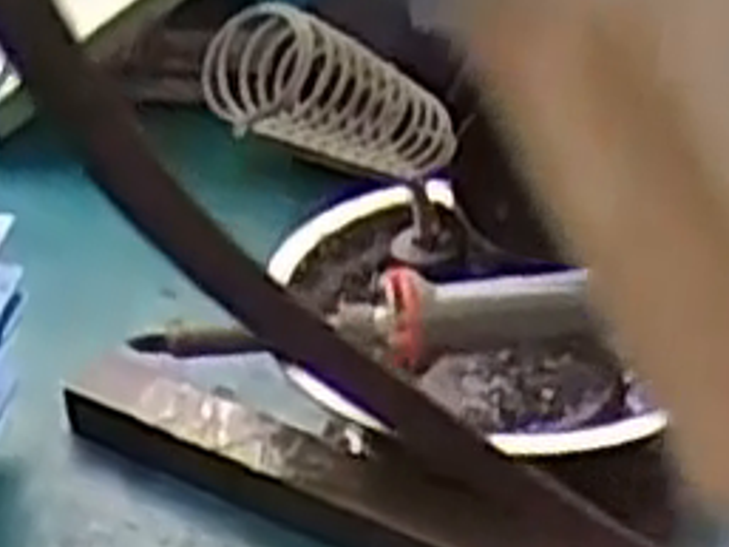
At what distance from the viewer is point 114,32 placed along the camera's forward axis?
597 millimetres

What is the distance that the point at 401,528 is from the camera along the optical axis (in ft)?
1.427

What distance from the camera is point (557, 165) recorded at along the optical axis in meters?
0.474

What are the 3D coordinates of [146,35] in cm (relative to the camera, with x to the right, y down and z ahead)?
(-7.3, -7.9, 59.6)

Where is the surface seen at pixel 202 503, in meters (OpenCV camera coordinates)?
(-0.042, 0.060, 0.459)

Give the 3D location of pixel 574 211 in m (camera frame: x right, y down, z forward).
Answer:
(0.057, -0.017, 0.484)

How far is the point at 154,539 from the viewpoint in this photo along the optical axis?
17.67 inches

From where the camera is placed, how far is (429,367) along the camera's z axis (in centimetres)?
45.4

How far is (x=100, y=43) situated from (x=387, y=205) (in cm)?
15.1

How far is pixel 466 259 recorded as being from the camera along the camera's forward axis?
1.580 feet

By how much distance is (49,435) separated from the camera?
0.488m

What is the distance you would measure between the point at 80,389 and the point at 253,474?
0.194 ft

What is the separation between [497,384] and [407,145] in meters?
0.066

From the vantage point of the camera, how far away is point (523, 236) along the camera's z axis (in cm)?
50.2

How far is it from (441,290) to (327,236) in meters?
0.063

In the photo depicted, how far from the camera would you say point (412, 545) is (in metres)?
0.433

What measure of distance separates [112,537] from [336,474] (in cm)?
6.0

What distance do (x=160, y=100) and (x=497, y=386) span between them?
0.202 metres
